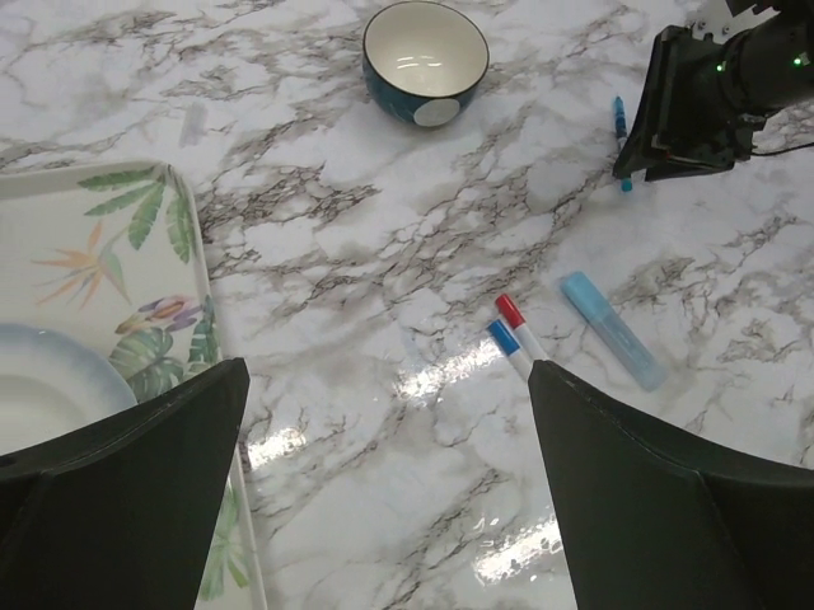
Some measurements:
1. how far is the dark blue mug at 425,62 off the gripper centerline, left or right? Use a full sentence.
Measured sideways from the fingers, the position of the dark blue mug at 425,62 is 0.8 inches to the right.
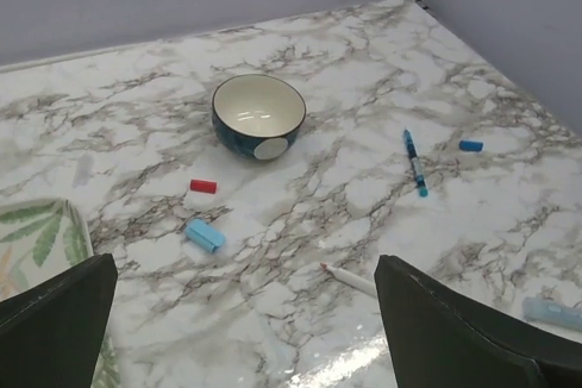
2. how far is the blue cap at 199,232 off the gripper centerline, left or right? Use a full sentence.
Measured sideways from the fingers, the position of the blue cap at 199,232 is 2.5 inches to the left.
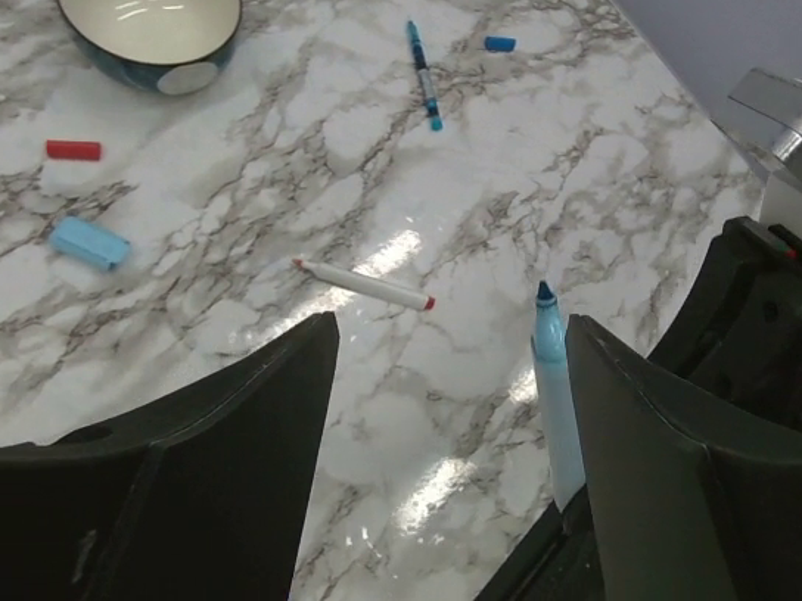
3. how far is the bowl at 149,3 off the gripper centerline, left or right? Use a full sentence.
Measured sideways from the fingers, the position of the bowl at 149,3 is 9.2 inches to the left.
